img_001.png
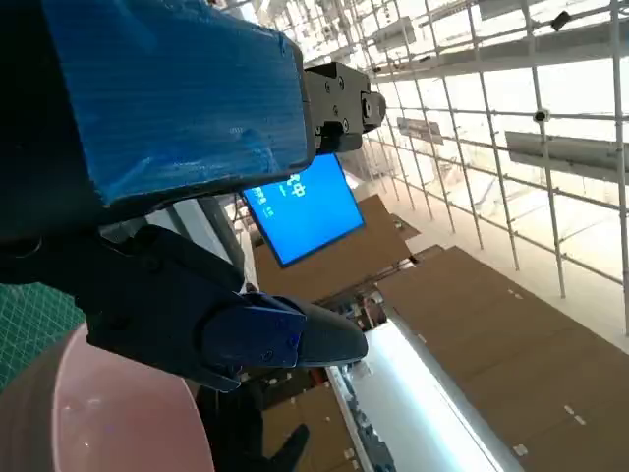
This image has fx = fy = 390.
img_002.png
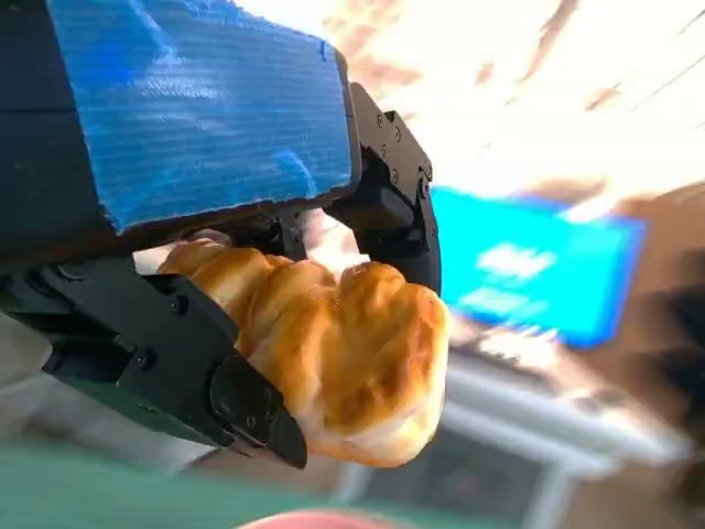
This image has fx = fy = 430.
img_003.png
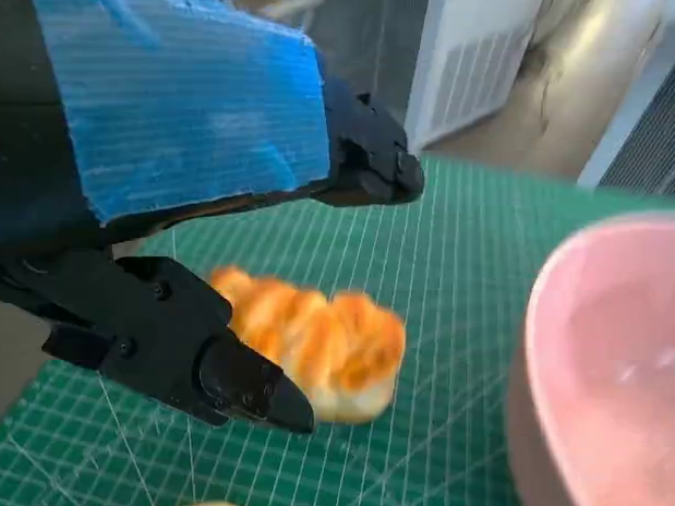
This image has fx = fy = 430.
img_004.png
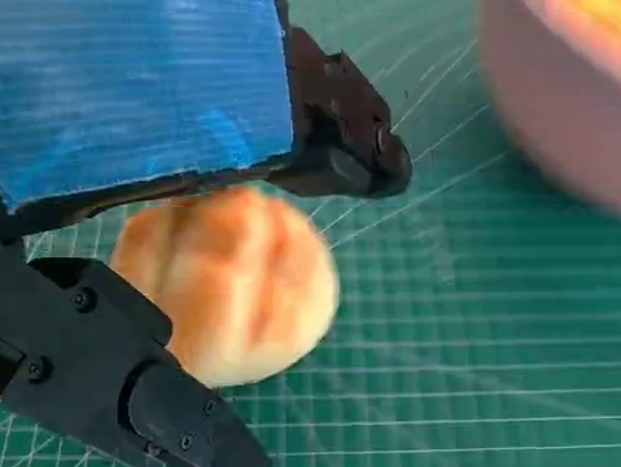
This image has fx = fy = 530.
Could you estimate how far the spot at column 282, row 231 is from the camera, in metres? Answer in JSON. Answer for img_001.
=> {"answer_m": 1.35}
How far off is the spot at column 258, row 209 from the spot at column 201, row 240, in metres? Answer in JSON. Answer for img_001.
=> {"answer_m": 0.27}
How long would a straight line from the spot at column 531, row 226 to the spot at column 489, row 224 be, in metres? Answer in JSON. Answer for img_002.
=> {"answer_m": 0.11}
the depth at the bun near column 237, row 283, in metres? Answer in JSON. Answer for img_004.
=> {"answer_m": 0.16}
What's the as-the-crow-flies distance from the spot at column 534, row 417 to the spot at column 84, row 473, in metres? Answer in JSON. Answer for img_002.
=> {"answer_m": 0.94}
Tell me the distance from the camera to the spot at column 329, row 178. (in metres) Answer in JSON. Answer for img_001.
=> {"answer_m": 1.37}
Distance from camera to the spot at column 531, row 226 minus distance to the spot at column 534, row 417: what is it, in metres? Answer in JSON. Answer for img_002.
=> {"answer_m": 0.21}
